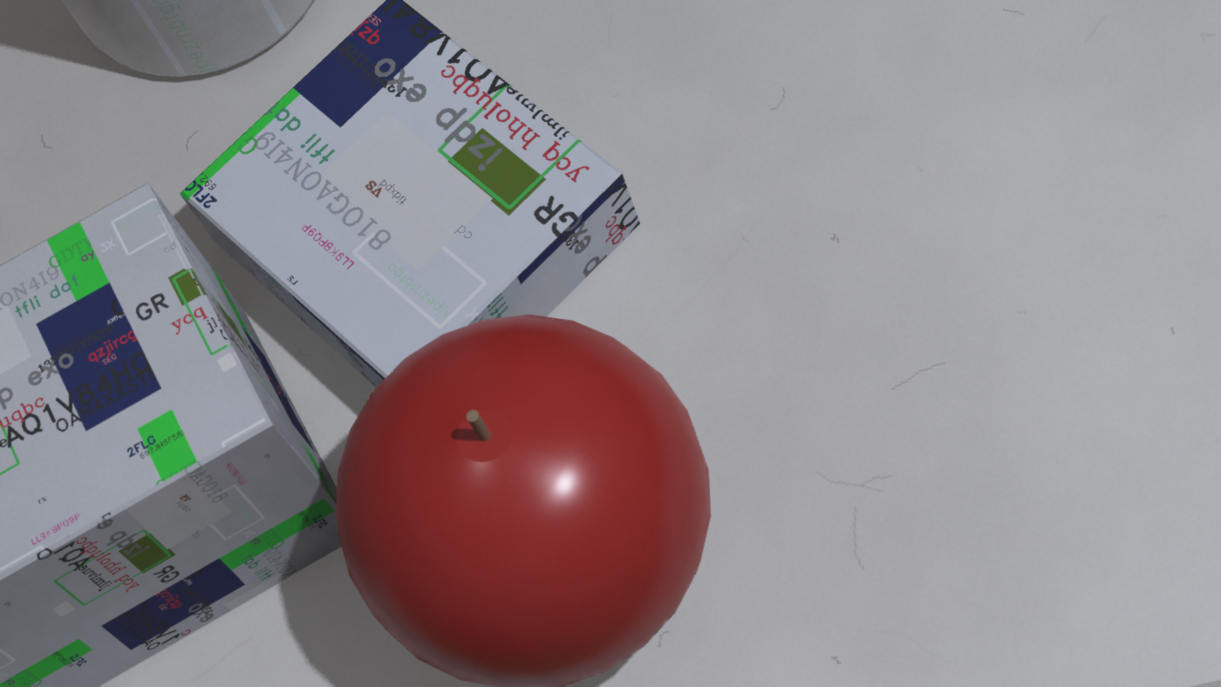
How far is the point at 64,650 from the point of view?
0.505 meters

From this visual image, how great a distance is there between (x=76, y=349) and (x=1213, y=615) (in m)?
0.252

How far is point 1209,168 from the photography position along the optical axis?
533mm

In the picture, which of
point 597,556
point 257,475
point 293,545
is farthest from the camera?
point 293,545

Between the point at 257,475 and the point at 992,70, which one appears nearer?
the point at 257,475

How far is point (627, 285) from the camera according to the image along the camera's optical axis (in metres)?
0.547

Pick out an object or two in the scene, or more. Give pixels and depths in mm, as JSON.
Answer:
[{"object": "box", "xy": [410, 196], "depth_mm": 537}]

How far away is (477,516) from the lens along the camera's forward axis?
450 millimetres

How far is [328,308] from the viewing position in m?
0.528

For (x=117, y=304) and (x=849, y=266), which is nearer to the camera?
(x=117, y=304)

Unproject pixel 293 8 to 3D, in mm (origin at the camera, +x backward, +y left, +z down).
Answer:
(-588, 82, -87)

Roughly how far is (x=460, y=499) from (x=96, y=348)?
0.305 feet

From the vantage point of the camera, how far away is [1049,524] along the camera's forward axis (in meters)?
0.503

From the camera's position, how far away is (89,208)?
23.03 inches

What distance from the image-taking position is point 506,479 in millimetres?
451

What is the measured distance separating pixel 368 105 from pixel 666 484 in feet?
0.467

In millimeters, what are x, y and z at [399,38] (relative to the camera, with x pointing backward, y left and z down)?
(-557, 52, -75)

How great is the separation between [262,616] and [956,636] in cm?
16.0
